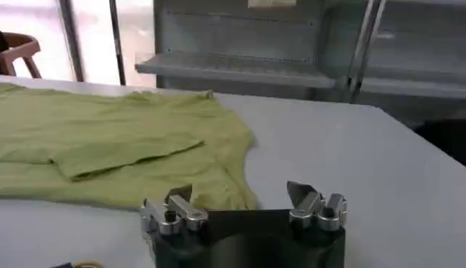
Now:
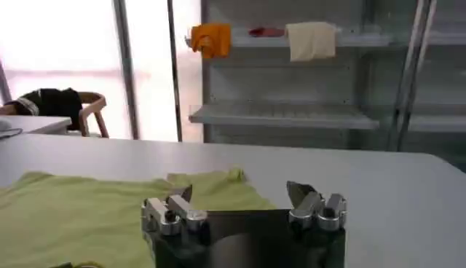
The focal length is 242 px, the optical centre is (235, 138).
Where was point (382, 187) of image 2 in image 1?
[317, 133]
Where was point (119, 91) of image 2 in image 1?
[58, 35]
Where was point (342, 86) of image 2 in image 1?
[303, 43]
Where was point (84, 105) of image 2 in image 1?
[10, 47]
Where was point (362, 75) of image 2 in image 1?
[324, 33]
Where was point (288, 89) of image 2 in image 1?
[248, 43]
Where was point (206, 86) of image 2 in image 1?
[159, 34]
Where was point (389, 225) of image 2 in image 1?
[314, 167]
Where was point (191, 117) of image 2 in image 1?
[137, 66]
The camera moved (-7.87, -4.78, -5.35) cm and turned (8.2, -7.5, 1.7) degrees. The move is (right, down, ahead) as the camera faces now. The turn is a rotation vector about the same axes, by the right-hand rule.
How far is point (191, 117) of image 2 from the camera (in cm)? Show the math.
Same point in image 1: (137, 66)
Lens distortion: small
Without the rotation = (137, 66) rotated by (-8.2, 7.5, -1.7) degrees = (173, 107)
Shift in x = 173 - 191 = -18 px
Pixels from centre = 173 - 235 = -62 px
Depth = (focal length · move right - pixels from centre · move ahead) / shift = (242 · (-7.87) - (-62) · (-5.35)) / (-18) = (-1904.54 - 331.7) / (-18) = -2236.24 / (-18) = 124.2 cm
